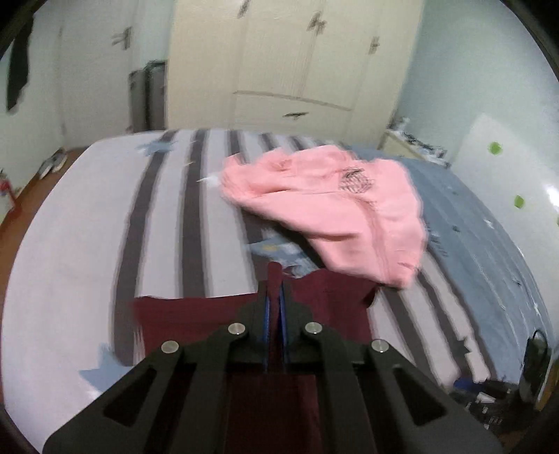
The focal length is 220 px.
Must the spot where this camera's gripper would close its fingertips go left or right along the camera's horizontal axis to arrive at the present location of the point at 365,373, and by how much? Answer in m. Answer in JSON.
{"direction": "right", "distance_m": 0.033}

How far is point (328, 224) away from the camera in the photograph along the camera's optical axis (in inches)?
12.26

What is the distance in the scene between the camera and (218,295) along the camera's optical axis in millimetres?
259

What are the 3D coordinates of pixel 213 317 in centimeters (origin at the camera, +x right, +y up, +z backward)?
(-7.1, -9.7, -22.6)

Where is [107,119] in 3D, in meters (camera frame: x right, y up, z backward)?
(-1.314, 0.881, -1.125)

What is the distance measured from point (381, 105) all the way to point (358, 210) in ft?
5.08

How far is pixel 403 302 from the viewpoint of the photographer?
11.86 inches

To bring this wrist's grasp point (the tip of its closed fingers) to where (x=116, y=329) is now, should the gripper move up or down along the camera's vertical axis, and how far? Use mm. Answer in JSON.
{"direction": "down", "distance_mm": 83}

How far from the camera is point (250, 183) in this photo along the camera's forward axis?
379mm

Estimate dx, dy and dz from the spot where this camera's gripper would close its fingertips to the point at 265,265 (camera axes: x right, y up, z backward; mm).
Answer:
(-14, -12, -175)

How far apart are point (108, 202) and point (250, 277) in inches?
12.30

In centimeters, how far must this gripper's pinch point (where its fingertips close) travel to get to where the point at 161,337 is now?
16.3

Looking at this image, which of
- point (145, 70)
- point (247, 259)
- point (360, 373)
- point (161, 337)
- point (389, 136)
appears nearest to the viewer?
point (360, 373)

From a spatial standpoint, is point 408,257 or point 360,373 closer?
point 360,373

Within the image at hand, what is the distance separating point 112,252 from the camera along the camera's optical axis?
0.848 feet

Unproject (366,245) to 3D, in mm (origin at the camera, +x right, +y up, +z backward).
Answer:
(137, -20, -308)

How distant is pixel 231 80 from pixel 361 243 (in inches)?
47.78

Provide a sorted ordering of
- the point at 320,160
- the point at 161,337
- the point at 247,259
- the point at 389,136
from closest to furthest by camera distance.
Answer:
the point at 161,337 < the point at 247,259 < the point at 320,160 < the point at 389,136

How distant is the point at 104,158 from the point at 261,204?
0.47 meters

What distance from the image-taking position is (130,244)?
0.908ft

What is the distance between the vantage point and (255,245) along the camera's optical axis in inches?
12.94

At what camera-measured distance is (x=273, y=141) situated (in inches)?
24.50

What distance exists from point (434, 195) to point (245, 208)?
0.73m

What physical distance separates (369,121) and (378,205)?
146.3 centimetres

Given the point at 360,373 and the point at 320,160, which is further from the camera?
the point at 320,160

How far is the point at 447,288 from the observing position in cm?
34.0

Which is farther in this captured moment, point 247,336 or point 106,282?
point 106,282
